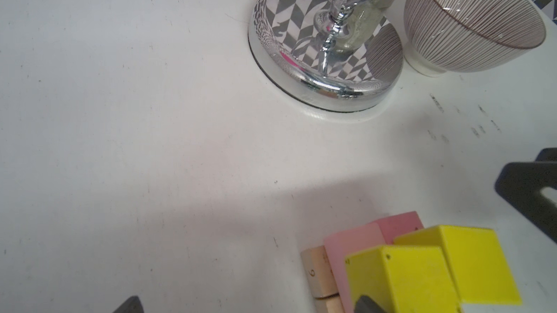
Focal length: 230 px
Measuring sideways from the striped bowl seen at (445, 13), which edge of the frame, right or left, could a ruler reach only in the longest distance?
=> left
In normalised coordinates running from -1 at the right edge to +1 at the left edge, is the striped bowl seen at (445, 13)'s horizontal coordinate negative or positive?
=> negative
